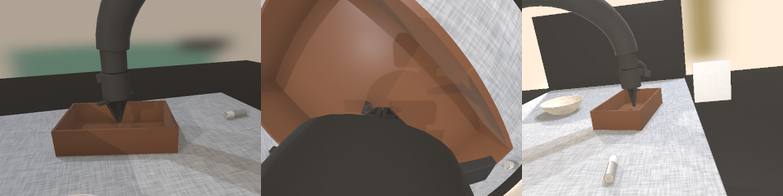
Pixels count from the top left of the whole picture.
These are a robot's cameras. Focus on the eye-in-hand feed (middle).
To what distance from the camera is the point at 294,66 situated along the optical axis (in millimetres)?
123

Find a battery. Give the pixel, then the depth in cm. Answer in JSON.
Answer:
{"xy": [511, 165], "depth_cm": 17.6}

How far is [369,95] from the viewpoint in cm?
13.5

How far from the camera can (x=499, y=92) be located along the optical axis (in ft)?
0.444

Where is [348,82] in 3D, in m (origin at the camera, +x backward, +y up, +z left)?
(-0.130, 0.016, 0.044)

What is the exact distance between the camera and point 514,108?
0.145 m

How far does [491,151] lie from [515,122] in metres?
0.114

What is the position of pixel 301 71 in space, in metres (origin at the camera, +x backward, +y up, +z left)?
(-0.125, 0.030, 0.106)

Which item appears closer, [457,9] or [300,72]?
[457,9]

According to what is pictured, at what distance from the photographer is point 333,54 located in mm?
119

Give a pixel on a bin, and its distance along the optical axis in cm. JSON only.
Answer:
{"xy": [362, 58], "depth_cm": 12.1}

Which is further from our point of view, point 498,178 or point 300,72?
point 498,178

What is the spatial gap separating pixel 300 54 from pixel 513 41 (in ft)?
0.886

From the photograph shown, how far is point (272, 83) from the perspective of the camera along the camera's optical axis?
0.122 metres

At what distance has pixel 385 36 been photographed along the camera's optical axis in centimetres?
11.3

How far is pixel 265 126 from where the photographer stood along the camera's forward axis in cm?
8.5

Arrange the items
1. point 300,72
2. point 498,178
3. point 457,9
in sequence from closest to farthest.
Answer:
point 457,9 → point 300,72 → point 498,178

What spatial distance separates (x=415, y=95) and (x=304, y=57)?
5.12 inches

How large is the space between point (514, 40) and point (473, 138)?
15.0 cm

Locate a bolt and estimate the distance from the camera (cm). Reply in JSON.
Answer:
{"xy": [366, 108], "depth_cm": 12.5}
